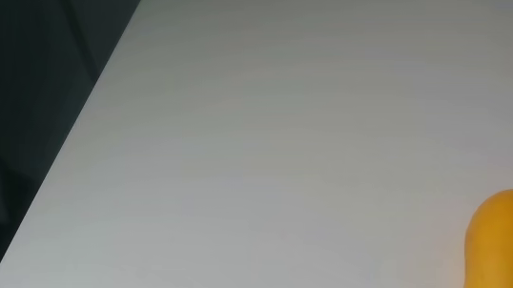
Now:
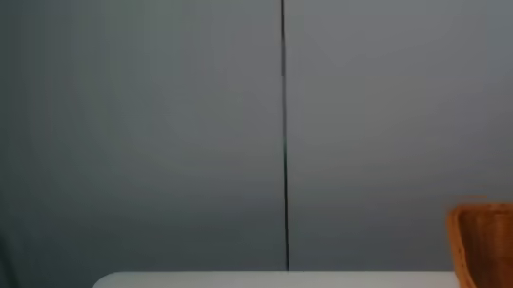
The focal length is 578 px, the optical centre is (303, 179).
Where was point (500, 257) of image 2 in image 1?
out of view
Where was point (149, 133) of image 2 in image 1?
out of view
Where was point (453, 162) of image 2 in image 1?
out of view
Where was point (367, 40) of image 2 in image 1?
out of view
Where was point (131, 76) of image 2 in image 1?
out of view
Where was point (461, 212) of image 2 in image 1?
out of view
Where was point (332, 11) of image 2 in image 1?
out of view
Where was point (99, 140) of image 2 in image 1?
out of view
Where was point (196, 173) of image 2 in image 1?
out of view
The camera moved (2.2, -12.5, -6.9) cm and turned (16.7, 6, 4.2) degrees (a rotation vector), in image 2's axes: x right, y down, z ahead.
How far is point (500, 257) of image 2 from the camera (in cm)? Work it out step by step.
Match in image 1: out of view, so can't triangulate
Estimated depth ≈ 76.4 cm
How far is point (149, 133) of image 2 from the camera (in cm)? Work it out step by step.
Match in image 1: out of view, so can't triangulate
Estimated depth ≈ 75.6 cm
